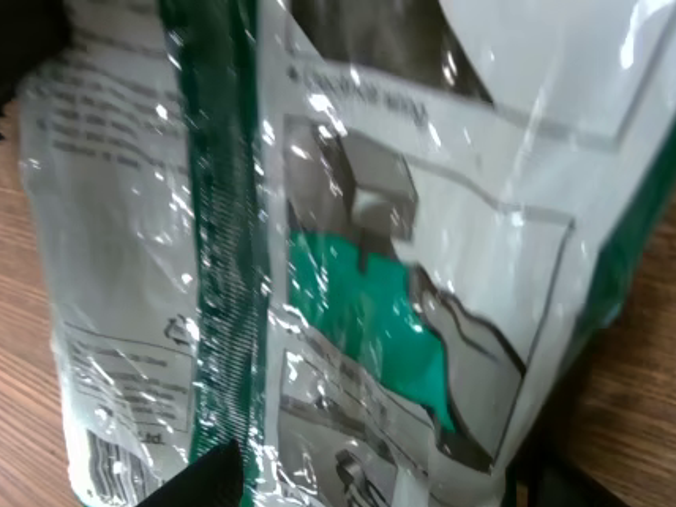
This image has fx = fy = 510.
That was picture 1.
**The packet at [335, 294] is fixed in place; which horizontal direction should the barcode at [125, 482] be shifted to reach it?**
right

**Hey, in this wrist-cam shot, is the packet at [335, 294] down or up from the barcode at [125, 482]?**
up

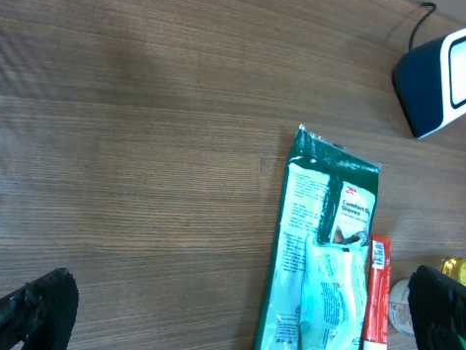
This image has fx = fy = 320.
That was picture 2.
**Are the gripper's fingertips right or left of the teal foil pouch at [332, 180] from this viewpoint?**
left

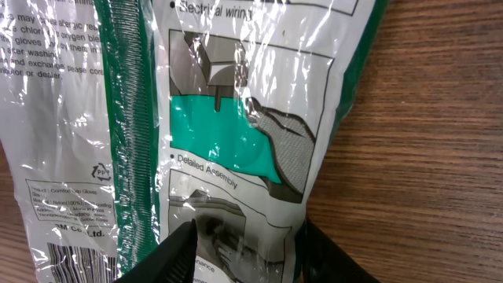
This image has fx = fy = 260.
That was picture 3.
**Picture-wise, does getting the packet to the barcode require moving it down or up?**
down

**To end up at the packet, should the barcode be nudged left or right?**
right

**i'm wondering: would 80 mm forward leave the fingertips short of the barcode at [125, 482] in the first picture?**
no

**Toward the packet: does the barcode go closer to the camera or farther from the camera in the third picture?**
closer

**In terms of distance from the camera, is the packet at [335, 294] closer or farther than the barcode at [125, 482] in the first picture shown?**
closer

